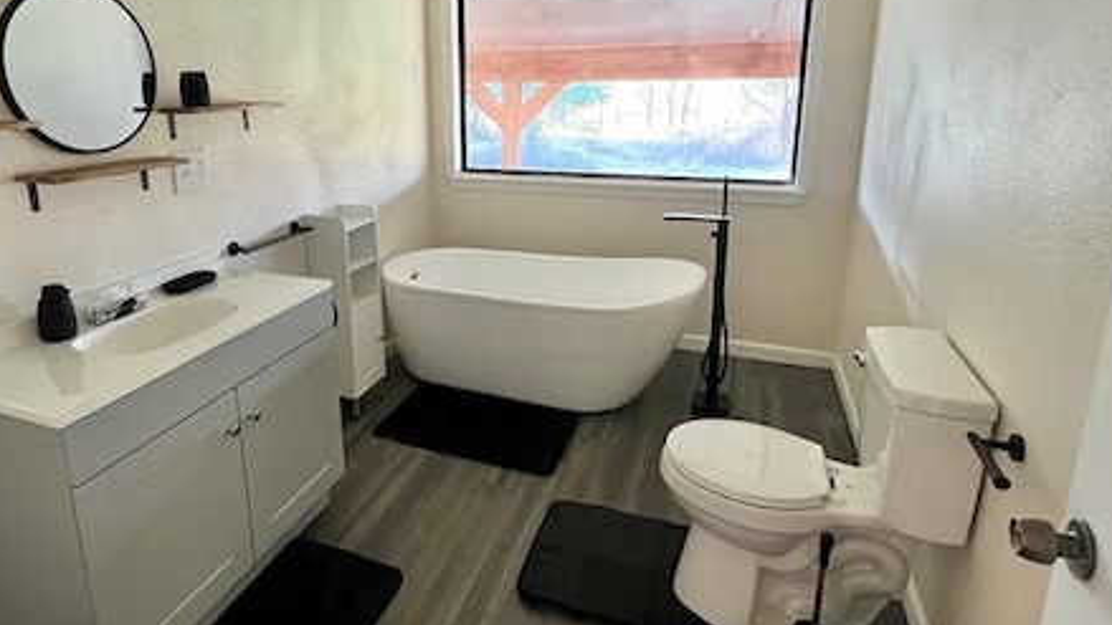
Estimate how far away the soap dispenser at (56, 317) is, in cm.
171.7
